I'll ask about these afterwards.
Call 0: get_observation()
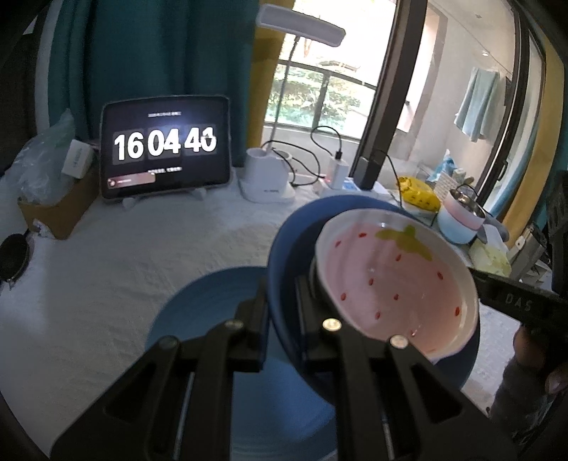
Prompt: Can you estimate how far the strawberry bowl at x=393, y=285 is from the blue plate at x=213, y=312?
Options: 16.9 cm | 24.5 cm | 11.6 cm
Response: 16.9 cm

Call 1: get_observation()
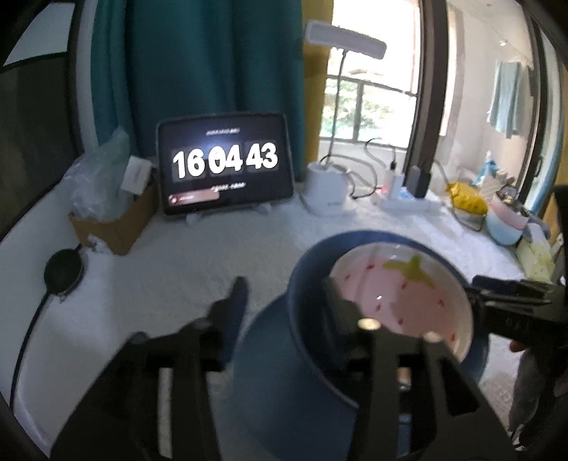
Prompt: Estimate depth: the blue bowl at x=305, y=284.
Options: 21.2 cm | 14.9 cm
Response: 14.9 cm

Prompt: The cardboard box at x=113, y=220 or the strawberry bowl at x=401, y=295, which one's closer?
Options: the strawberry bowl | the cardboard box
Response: the strawberry bowl

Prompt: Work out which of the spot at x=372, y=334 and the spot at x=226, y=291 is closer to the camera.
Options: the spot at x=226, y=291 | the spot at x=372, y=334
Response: the spot at x=372, y=334

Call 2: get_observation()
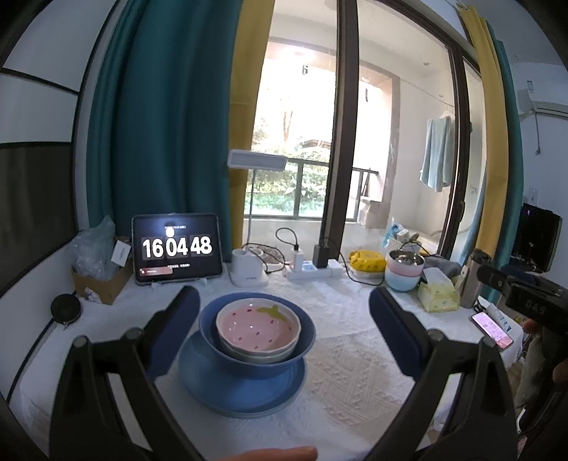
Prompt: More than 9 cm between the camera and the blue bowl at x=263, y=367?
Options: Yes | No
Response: Yes

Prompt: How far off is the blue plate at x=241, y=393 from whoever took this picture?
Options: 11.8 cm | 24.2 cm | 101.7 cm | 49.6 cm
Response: 24.2 cm

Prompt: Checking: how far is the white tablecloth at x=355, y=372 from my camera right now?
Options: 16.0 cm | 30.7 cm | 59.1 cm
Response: 30.7 cm

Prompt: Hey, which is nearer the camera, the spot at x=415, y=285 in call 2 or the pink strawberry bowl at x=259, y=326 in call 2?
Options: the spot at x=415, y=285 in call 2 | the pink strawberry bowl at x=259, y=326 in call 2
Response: the pink strawberry bowl at x=259, y=326 in call 2

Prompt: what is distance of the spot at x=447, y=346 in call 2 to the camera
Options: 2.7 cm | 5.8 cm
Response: 5.8 cm

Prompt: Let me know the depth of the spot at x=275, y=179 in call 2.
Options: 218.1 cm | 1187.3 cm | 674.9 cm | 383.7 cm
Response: 218.1 cm

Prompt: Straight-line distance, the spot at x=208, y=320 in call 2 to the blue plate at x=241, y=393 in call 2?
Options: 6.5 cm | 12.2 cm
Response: 12.2 cm

